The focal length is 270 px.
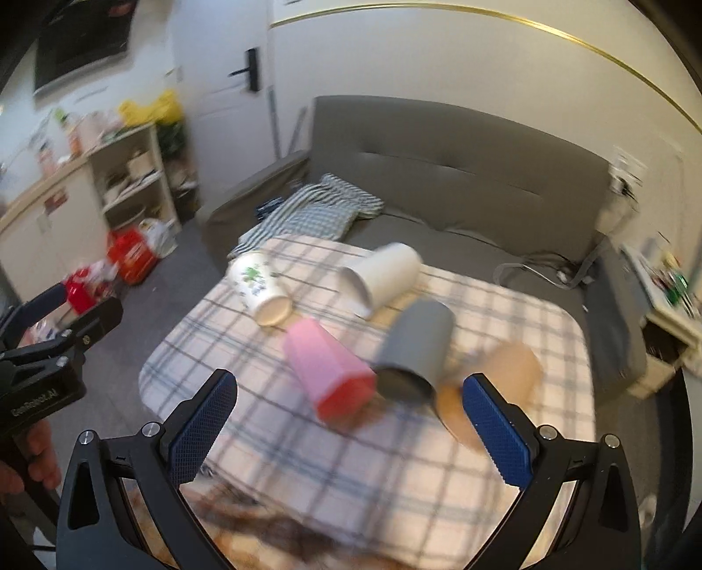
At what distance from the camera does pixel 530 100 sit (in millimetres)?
587

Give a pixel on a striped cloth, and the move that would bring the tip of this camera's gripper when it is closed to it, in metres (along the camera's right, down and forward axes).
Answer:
(316, 211), offset (-0.117, -0.316, 0.739)

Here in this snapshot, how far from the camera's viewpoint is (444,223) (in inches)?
35.74

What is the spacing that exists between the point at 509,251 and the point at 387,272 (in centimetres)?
73.2

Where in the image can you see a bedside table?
[667,325]

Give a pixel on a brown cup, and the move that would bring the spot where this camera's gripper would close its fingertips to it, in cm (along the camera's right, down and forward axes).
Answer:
(509, 373), offset (13.7, 3.2, 7.1)

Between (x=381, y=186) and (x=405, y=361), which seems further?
(x=381, y=186)

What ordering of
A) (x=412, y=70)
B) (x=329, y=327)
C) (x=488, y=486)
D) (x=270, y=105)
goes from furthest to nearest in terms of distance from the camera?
(x=270, y=105) → (x=412, y=70) → (x=329, y=327) → (x=488, y=486)

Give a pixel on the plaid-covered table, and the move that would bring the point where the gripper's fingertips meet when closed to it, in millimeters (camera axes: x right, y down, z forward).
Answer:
[460, 489], offset (102, 148, 62)

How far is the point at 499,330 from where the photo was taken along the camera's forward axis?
336 mm

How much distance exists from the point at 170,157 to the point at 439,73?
1.70 m

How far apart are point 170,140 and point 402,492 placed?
1966 millimetres

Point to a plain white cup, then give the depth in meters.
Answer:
(384,276), 0.324 meters

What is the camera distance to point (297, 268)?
0.43 m

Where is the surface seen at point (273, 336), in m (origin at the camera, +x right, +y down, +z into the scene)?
(-0.098, 0.053, 0.329)

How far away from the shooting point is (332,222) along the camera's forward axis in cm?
83.0

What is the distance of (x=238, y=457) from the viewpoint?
21.3 cm

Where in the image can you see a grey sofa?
(461, 167)

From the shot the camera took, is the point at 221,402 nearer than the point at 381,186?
Yes

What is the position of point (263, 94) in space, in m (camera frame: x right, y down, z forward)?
(-0.436, -0.999, 1.020)

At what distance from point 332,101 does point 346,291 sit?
0.89 meters

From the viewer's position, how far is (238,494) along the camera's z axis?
19.9cm

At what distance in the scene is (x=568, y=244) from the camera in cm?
70.2
